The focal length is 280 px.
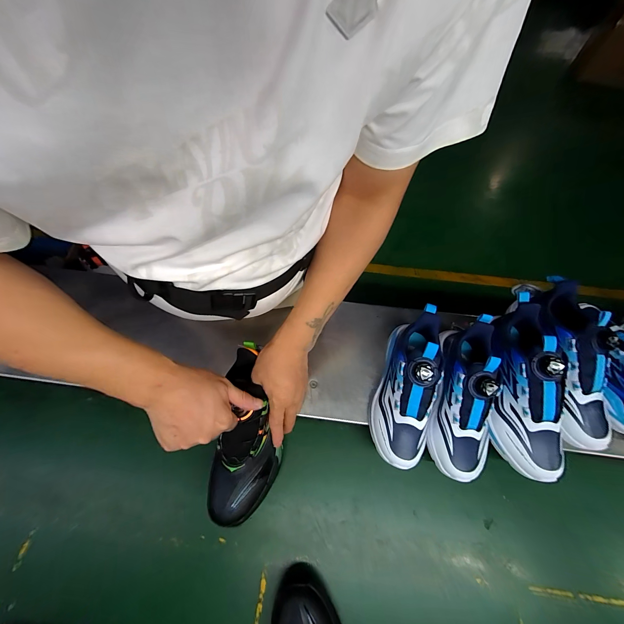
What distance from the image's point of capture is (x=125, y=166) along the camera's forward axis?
7.09 inches

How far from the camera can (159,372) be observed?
30.9 cm

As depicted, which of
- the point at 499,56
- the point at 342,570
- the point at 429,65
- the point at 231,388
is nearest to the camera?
the point at 429,65

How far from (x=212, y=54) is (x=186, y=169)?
7.7 cm

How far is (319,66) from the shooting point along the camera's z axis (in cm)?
15.6

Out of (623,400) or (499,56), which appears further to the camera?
(623,400)

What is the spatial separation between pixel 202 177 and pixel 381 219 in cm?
21.8

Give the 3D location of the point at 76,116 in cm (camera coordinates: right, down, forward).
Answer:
(-12.3, -10.2, 14.6)

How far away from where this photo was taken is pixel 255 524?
445 mm

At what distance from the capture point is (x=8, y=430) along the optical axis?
481 millimetres

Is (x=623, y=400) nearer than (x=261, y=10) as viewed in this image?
No

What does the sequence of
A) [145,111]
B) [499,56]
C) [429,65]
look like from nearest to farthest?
[145,111], [429,65], [499,56]

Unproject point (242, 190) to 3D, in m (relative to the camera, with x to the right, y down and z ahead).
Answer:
(-0.049, -0.086, 0.196)

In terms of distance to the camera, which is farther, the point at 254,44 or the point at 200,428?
the point at 200,428

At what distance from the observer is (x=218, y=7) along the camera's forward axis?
12.6 cm

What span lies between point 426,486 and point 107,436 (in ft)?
1.829

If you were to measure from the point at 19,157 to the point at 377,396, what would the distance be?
48.3cm

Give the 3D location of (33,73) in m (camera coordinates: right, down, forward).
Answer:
(-0.126, -0.108, 0.126)

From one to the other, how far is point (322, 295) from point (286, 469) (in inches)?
12.60

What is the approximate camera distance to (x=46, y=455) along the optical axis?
48.0cm

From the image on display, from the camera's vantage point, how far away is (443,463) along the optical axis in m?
0.430

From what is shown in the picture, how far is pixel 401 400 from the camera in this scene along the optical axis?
431 millimetres

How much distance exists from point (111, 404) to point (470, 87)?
0.679 metres
